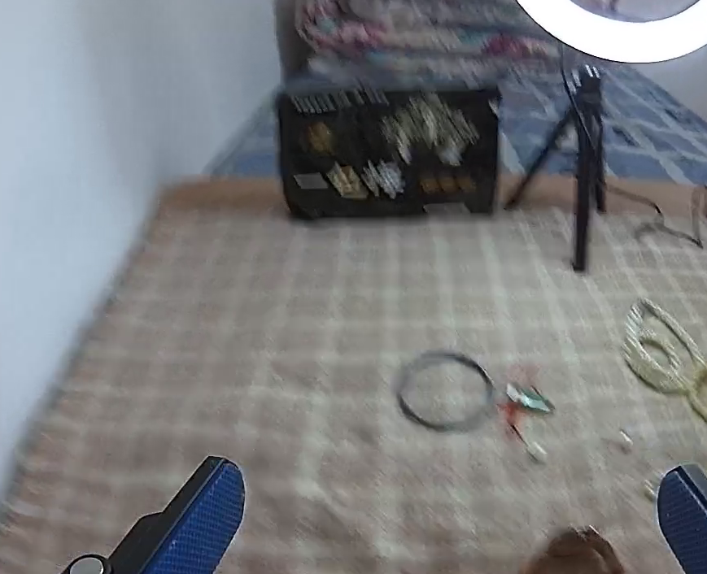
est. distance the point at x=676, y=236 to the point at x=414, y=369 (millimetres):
375
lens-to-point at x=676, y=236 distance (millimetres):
500
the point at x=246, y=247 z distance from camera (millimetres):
526
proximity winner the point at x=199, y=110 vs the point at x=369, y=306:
point at x=369, y=306
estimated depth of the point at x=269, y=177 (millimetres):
645
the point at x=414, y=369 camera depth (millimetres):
375
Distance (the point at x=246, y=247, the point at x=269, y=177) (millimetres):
157
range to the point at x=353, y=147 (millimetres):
513
